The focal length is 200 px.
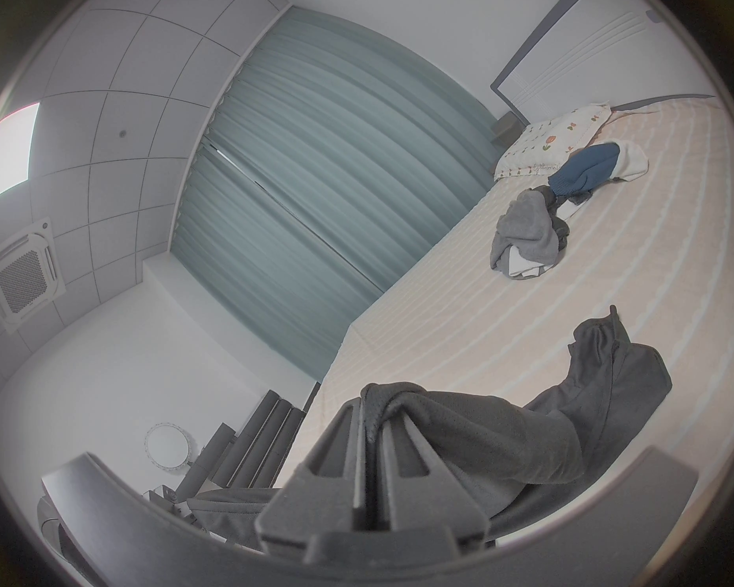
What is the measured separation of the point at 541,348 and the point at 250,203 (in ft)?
7.299

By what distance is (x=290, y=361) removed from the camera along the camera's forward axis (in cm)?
253.8

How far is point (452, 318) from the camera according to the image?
1.887 ft

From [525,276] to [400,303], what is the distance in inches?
27.29

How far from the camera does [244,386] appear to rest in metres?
2.165

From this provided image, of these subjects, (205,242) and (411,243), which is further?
(205,242)

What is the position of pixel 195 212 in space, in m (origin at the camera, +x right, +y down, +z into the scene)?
(-2.016, -0.962, 1.852)

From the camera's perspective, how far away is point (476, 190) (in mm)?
1333

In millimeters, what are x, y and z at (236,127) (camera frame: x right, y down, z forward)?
(-1249, -1596, 1390)

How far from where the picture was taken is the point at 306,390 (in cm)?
246.6

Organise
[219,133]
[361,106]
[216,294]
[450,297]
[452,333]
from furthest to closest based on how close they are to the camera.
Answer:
[216,294]
[219,133]
[361,106]
[450,297]
[452,333]

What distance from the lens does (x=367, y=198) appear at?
1519 mm

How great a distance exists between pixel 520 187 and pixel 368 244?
3.844 feet

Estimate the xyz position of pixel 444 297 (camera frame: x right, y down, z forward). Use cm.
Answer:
(27.8, 1.4, 70.8)

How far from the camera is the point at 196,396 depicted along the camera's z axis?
1.709 meters

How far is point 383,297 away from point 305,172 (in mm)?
1215

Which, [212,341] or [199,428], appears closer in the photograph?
[199,428]

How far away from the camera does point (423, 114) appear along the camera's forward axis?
1.178 metres

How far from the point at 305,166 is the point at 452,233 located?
1289 mm

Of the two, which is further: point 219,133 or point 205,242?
point 205,242

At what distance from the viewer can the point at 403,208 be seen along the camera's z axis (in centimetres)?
150.3

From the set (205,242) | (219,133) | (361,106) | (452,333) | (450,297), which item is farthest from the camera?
(205,242)

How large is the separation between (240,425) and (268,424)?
36.5cm
